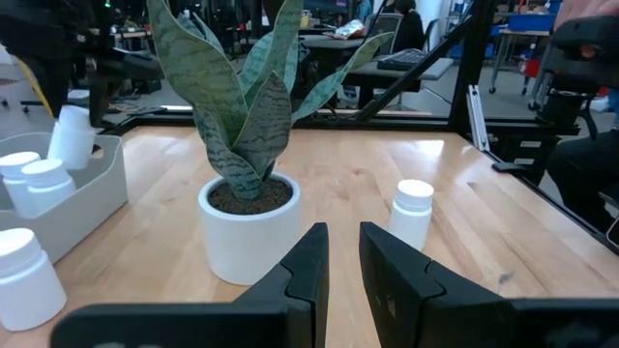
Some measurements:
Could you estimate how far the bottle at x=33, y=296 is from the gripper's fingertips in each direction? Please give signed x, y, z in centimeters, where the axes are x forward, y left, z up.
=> (12.2, 21.8, -7.0)
